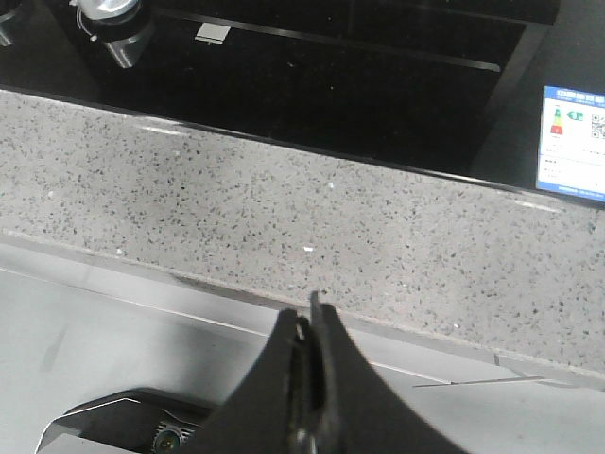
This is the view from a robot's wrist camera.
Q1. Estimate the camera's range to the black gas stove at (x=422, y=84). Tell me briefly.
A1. The distance between the lens and the black gas stove at (x=422, y=84) is 274 mm.

